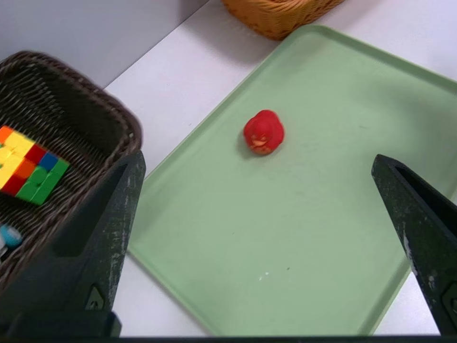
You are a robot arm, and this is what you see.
Query: To shift a zoomed-in viewing window from the red rubber duck over to the colourful cube at [18, 167], would the window move right or left?
Result: Left
Query: Of the red rubber duck or the colourful cube at [18, 167], which would a left-moving sweep hit last?
Result: The colourful cube
